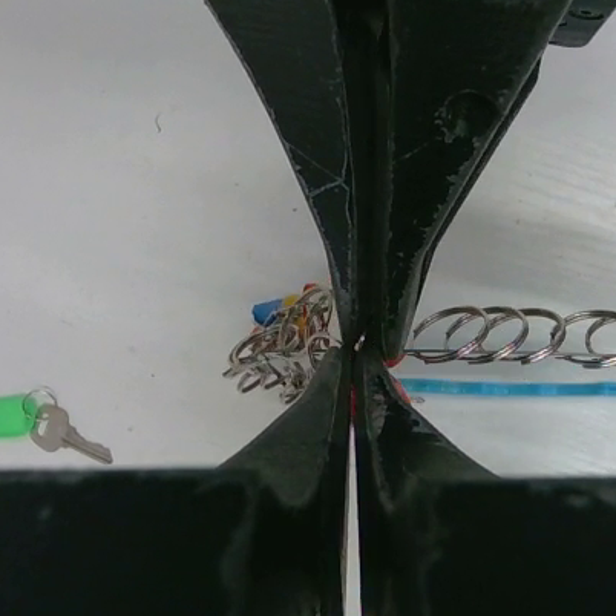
Which way does the light-blue handle travel if it's shoved outward, away from the photo's middle, right or left?
Right

Scanning the image like a line of English text, which would you come to first, the light-blue handle or the key tag located at (6,417)?
The key tag

Placing a thin print of this photo face down on a lightbox and looking down through the paper, which side would the key tag located at (6,417) appear on: left or right?
Right

